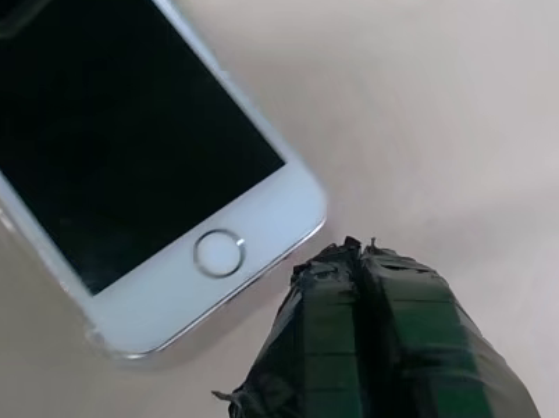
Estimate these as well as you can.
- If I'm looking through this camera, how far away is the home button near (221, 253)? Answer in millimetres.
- Roughly 117 millimetres
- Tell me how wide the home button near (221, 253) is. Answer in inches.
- Roughly 0.4 inches
